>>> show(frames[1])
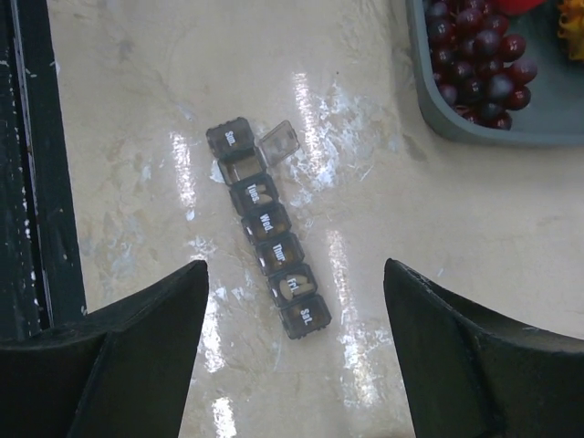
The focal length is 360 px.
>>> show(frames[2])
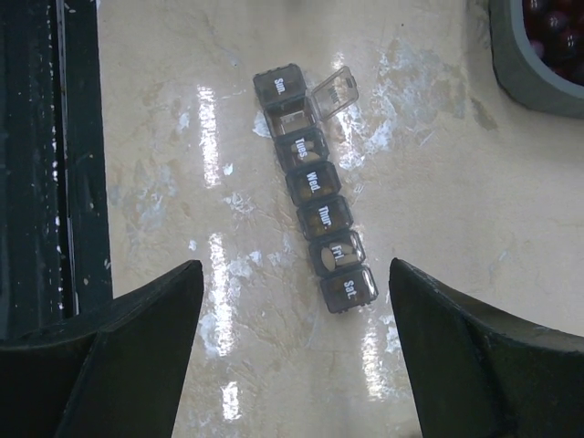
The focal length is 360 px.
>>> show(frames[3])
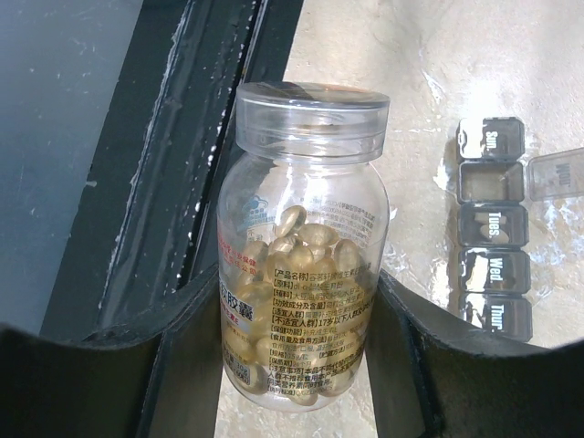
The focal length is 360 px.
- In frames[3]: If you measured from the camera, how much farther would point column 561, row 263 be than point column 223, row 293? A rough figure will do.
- roughly 12 cm
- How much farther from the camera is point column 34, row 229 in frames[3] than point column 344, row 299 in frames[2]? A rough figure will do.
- 5 cm
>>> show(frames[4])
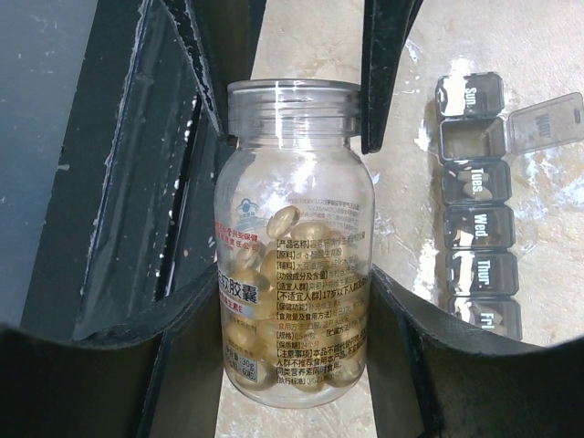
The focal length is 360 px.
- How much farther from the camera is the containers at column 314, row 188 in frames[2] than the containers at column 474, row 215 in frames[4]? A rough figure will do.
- 6 cm
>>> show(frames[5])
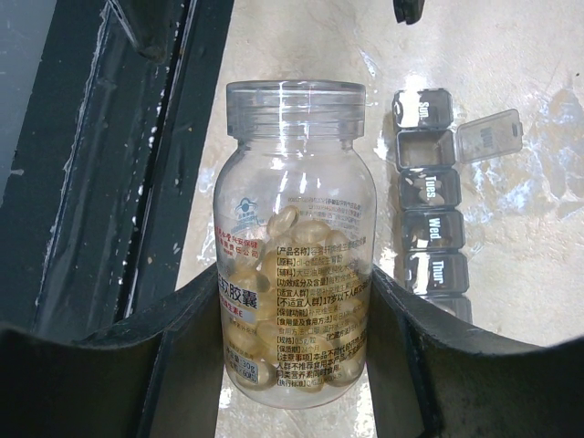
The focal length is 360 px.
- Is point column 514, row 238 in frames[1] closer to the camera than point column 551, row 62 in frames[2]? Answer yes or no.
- no
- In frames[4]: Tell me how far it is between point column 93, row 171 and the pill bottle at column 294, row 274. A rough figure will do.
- roughly 26 cm
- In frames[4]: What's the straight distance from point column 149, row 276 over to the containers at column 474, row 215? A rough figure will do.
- roughly 24 cm
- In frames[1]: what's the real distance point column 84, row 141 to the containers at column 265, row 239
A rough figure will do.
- roughly 20 cm
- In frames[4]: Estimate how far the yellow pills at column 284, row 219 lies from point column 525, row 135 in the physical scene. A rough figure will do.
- roughly 19 cm
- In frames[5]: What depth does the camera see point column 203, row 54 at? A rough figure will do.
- roughly 29 cm
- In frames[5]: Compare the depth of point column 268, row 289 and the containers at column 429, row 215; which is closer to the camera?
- point column 268, row 289
